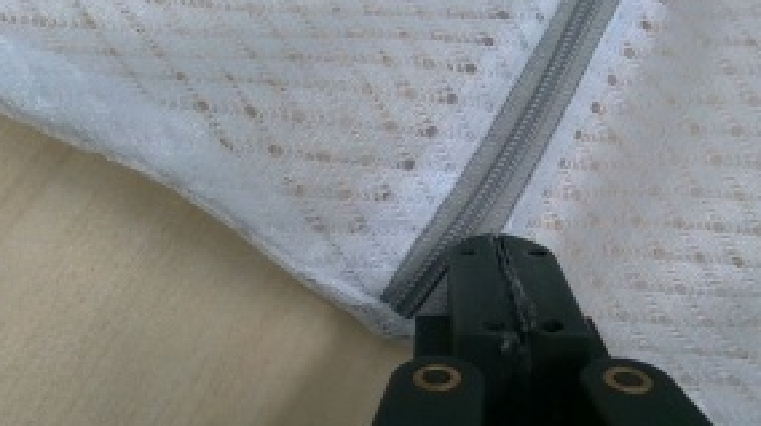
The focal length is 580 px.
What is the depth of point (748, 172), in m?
0.134
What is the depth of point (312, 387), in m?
0.106
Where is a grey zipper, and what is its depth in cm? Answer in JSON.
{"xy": [521, 129], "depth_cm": 12.5}
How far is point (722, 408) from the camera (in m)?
0.119
